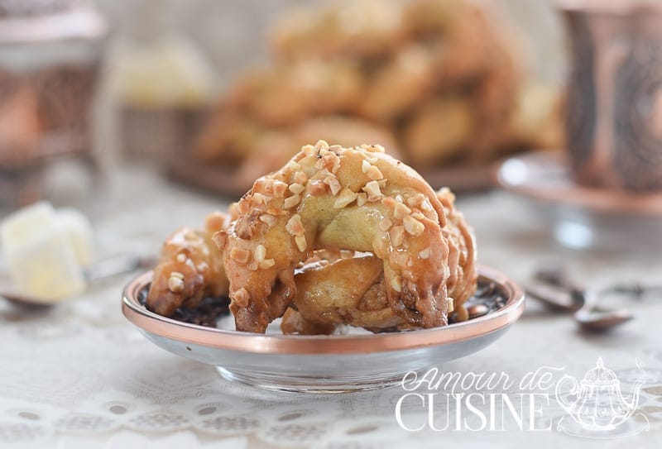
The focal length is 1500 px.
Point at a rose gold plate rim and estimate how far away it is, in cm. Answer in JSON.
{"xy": [323, 341], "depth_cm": 41.2}
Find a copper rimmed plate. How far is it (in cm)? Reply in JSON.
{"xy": [334, 349], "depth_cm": 41.2}
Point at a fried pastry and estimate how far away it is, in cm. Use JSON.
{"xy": [338, 222], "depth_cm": 43.9}
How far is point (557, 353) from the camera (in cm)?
49.9
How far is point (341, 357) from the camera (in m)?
0.413
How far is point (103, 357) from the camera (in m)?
0.496
